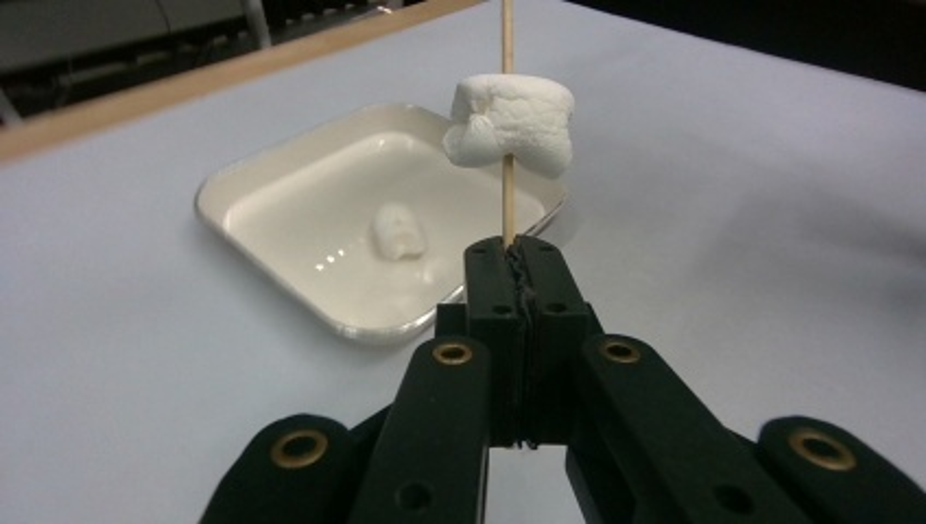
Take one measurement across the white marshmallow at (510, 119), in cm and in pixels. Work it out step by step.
Real span: about 2.3 cm
Opposite edges: (506, 154), (516, 74)
Span in pixels = sqrt((516 - 506)^2 + (154 - 74)^2) = 81 px
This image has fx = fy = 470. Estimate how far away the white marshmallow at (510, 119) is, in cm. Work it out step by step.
Depth = focal length * real span / span in pixels = 470 * 2.3 / 81 = 13.3 cm
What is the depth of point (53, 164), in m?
0.28
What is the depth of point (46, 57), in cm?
126.9
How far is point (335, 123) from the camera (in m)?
0.29
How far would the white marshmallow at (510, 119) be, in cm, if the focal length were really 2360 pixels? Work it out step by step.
Depth = focal length * real span / span in pixels = 2360 * 2.3 / 81 = 67.0 cm
